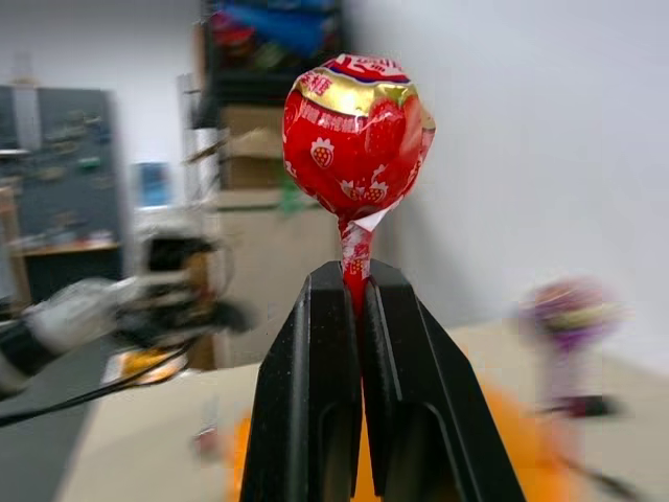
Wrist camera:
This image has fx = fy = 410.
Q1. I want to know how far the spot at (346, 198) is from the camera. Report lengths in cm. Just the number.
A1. 8.1

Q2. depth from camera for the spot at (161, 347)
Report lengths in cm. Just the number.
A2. 35.9

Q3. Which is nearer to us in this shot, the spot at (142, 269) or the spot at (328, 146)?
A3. spot at (328, 146)

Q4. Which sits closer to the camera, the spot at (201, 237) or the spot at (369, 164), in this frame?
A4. spot at (369, 164)

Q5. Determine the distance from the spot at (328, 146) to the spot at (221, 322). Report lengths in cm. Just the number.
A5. 32.2

